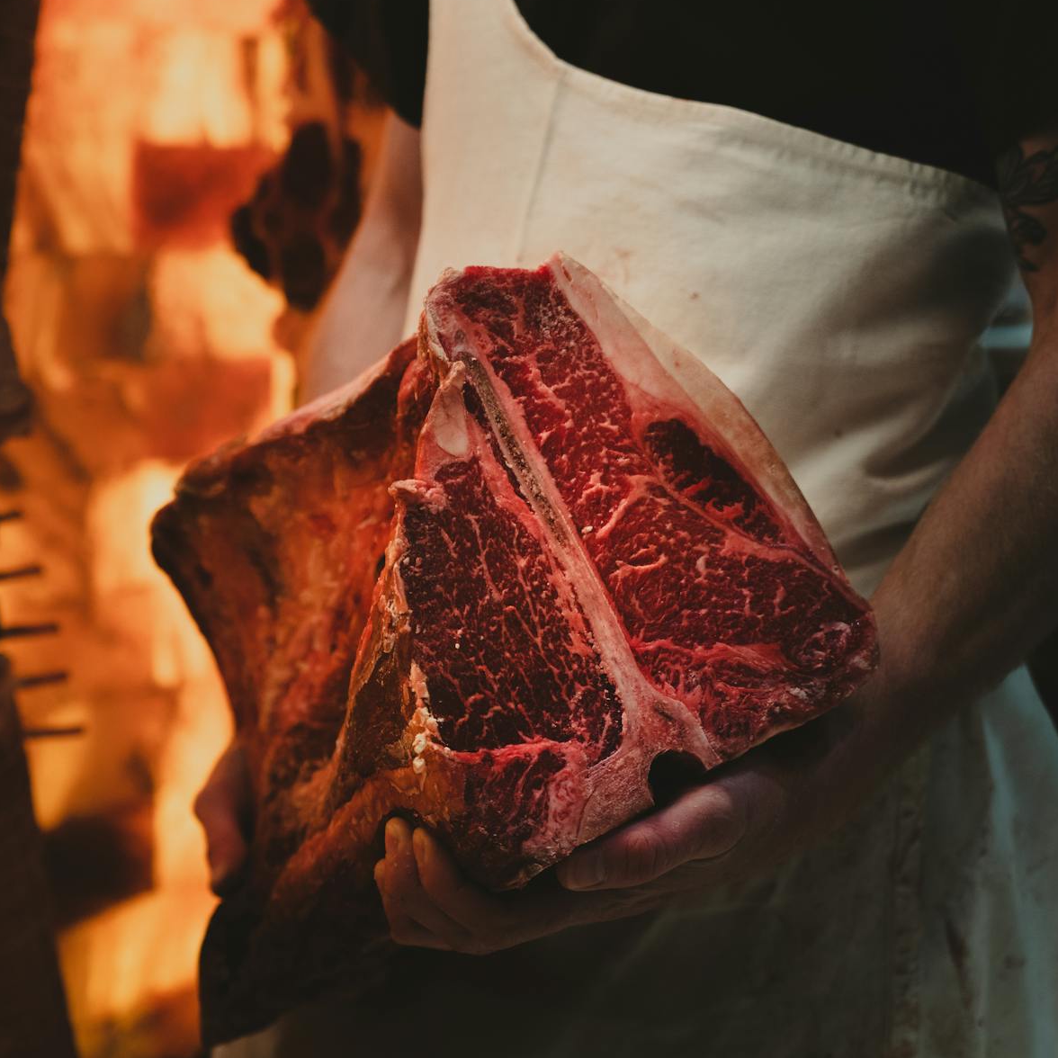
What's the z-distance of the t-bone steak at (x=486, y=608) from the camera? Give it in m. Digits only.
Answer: 0.532
